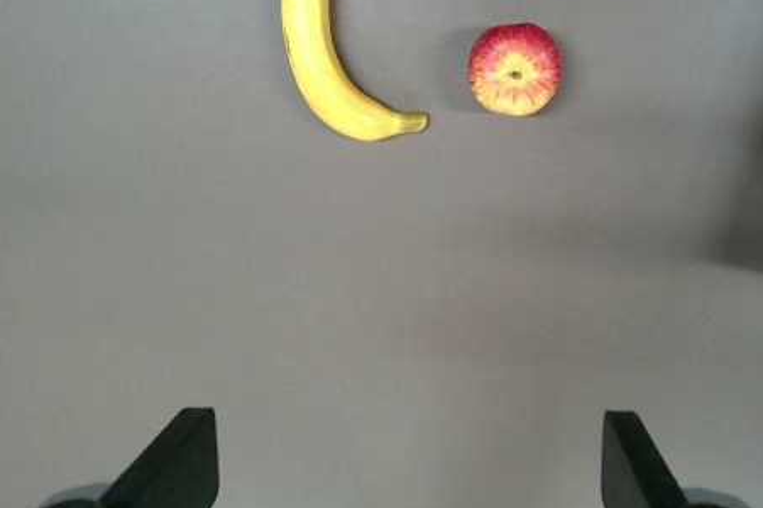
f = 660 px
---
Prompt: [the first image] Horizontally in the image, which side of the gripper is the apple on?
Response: Right.

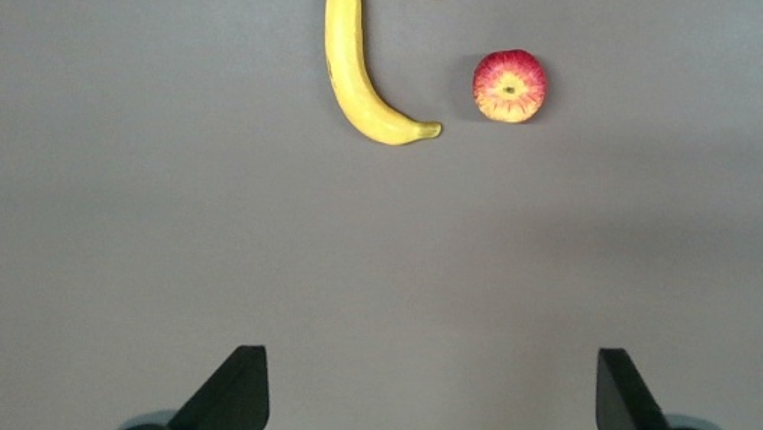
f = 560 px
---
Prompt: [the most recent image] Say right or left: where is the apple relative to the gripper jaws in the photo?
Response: Right.

